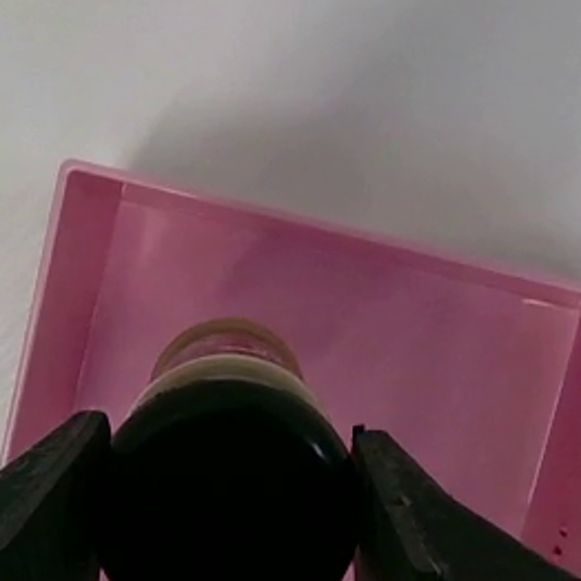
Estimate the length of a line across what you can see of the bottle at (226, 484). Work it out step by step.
Real size ≈ 3.8 cm
Opposite edges: (99, 558), (329, 425)
Apparent size = √((329 − 99)² + (558 − 425)²) = 266 px
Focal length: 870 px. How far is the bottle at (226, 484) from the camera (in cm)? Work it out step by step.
Depth = focal length × real size ÷ apparent size = 870 × 3.8 ÷ 266 = 12.4 cm
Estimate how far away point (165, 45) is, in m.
0.284
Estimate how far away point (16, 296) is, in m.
0.292
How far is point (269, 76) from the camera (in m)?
0.284
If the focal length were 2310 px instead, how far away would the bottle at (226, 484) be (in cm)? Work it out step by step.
Depth = focal length × real size ÷ apparent size = 2310 × 3.8 ÷ 266 = 33.0 cm
